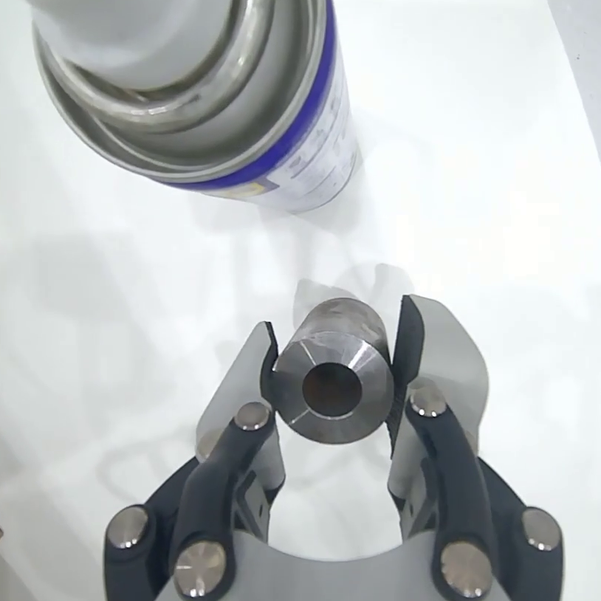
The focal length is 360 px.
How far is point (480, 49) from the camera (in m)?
0.120
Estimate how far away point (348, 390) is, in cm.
10.2
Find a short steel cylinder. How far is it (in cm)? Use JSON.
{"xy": [334, 392], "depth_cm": 10.3}
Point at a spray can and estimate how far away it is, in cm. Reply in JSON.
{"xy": [198, 67], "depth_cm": 4.1}
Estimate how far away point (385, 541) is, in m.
0.188
